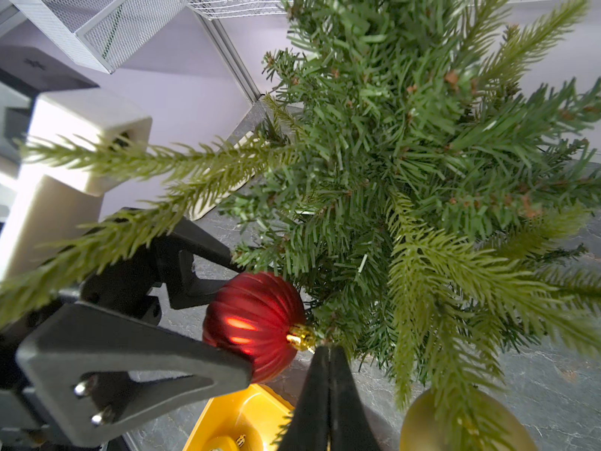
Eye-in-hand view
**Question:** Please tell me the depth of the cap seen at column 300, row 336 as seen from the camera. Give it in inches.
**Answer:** 5.3 inches

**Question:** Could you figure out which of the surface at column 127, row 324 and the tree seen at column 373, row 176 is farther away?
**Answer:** the tree seen at column 373, row 176

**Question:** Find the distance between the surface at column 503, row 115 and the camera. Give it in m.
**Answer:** 0.108 metres

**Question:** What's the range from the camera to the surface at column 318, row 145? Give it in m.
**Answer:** 0.106 metres

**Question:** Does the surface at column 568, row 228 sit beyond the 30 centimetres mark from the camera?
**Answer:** no

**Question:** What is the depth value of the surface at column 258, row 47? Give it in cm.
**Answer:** 63.5 centimetres

